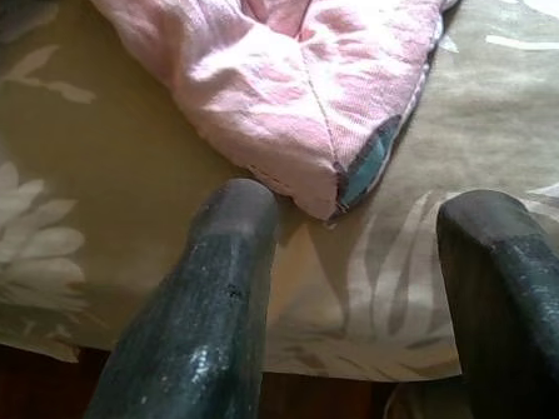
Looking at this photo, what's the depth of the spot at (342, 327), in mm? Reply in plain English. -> The spot at (342, 327) lies at roughly 202 millimeters from the camera.
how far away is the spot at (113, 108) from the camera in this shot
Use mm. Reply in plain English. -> From the lens, the spot at (113, 108) is about 192 millimeters away.
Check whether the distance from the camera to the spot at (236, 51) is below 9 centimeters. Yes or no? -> No.
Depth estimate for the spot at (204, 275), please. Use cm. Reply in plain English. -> The spot at (204, 275) has a depth from the camera of 6.6 centimeters.
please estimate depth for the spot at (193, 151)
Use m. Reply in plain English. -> The range from the camera to the spot at (193, 151) is 0.187 meters.
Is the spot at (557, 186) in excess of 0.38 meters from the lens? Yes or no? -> No.
